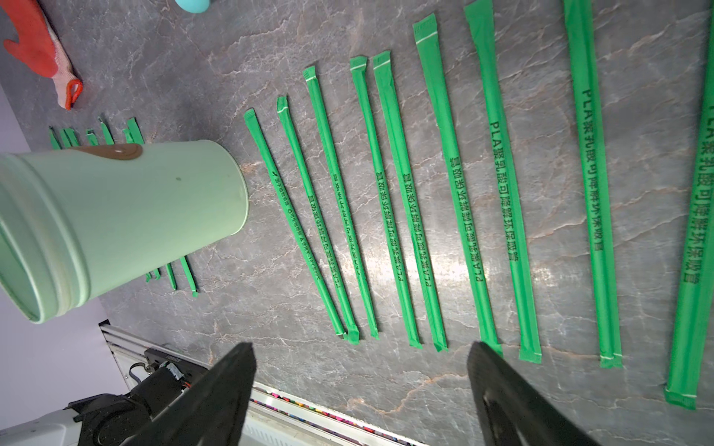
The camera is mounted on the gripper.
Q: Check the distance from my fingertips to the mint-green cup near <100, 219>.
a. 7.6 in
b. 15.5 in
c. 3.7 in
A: a
